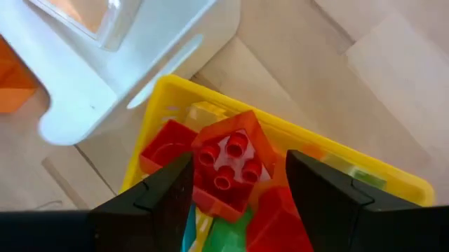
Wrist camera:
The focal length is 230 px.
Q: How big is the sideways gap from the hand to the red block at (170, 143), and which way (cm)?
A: From here, 4.0 cm left.
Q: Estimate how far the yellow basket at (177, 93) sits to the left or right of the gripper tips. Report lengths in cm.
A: 3.7 cm left.
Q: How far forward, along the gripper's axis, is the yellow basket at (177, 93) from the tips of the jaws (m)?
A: 0.033 m forward.
